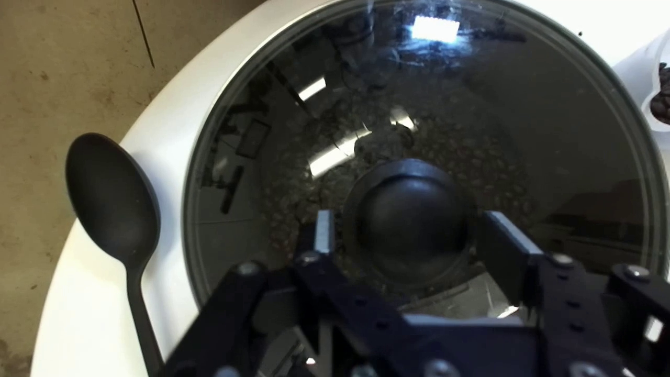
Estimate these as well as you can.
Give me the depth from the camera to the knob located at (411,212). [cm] The depth of the knob located at (411,212) is 16.1 cm.
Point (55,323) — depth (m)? The z-distance from the camera to point (55,323) is 0.368 m.
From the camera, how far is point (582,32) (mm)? Point (582,32) sits 293 mm from the camera.
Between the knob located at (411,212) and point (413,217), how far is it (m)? Point (413,217) and the knob located at (411,212) are 0.002 m apart.
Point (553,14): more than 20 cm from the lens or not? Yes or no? Yes.
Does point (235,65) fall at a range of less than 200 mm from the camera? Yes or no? No.
